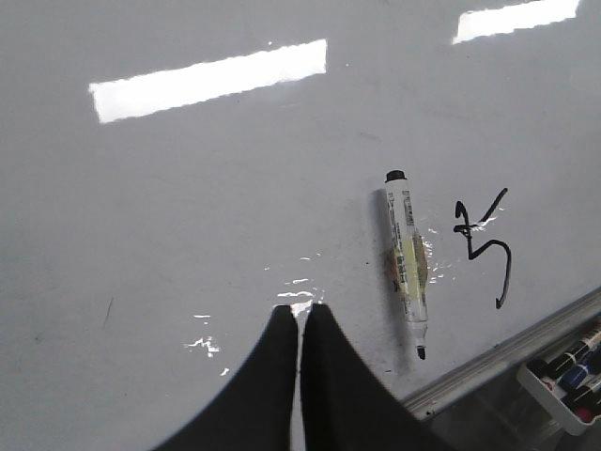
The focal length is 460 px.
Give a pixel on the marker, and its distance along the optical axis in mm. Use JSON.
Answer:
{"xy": [406, 258], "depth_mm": 324}

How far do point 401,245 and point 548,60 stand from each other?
0.27 meters

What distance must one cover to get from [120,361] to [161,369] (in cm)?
2.4

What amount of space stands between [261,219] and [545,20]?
0.36m

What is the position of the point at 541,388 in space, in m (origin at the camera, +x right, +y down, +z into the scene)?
(0.262, 0.198, 0.510)

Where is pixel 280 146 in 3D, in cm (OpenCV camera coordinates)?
(-1.5, -4.3, 33.0)

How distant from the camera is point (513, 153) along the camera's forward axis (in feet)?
1.35

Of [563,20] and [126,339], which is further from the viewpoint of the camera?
[563,20]

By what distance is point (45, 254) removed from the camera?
26.5 cm

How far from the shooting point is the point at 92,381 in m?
0.26

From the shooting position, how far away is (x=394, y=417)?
0.225 ft

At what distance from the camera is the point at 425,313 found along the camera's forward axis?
0.32m

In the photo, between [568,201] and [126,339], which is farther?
[568,201]

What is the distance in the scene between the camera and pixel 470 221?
0.38 m

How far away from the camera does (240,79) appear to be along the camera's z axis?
328mm

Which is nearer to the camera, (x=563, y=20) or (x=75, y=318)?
(x=75, y=318)

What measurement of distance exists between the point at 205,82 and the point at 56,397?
0.21 meters

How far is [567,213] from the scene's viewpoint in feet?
1.38
